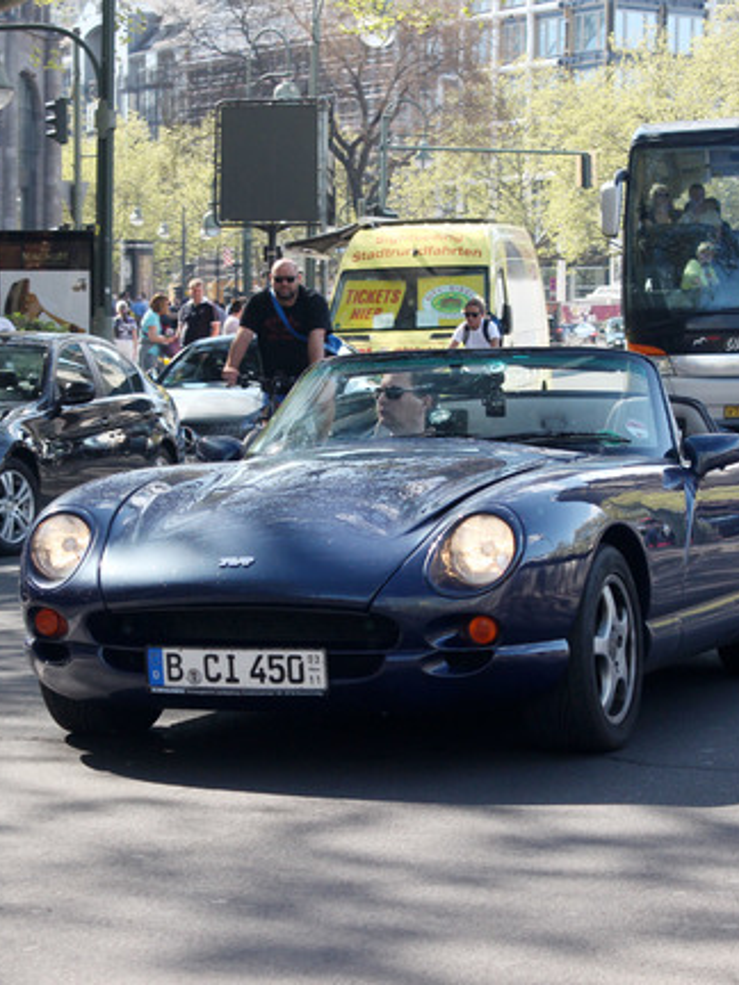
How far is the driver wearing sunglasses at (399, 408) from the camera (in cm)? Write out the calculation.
Opposite edges: (403, 372), (403, 437)
Real span ≈ 22.5 cm
Apparent span = 437 - 372 = 65 px
Focal length ≈ 2290 px
Distance from the camera = focal length * real span / apparent span = 2290 * 22.5 / 65 = 792.7 cm
